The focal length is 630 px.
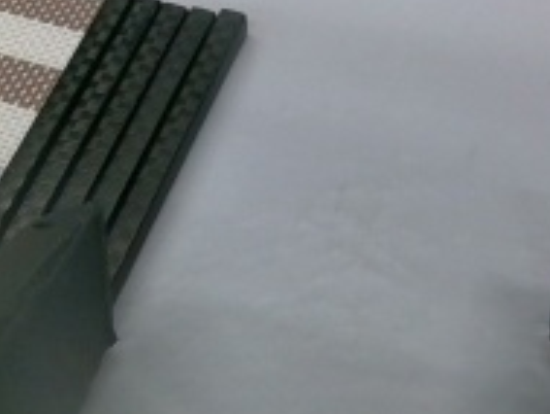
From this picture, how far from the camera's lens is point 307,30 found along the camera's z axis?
0.143 metres

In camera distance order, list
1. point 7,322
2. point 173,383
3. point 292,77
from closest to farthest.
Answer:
point 7,322
point 173,383
point 292,77

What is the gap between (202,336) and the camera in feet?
0.361

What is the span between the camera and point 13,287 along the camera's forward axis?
0.227 ft

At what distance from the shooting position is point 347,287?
114 millimetres

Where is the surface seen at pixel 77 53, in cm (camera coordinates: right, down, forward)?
(-4.2, -3.2, 13.3)

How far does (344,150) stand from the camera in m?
0.128

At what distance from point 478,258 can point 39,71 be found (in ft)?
0.326

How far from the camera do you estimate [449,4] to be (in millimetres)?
146

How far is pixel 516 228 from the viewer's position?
12.0cm

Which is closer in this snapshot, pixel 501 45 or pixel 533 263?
pixel 533 263

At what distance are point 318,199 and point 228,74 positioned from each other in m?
0.036

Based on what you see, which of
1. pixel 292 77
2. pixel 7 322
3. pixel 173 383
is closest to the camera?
pixel 7 322

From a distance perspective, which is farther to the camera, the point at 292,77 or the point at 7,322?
the point at 292,77

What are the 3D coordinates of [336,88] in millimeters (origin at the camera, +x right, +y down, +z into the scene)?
(13, -25, 135)

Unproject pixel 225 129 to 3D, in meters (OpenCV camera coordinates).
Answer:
(-0.010, -0.016, 0.130)

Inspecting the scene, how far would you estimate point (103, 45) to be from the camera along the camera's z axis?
134 millimetres

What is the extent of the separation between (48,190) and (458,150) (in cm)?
8.1

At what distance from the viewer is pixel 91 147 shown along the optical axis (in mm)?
122

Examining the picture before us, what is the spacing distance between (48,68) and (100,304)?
0.207 ft

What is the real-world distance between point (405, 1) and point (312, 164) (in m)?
0.050

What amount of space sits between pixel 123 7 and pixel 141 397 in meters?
0.083

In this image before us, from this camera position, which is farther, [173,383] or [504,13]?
[504,13]
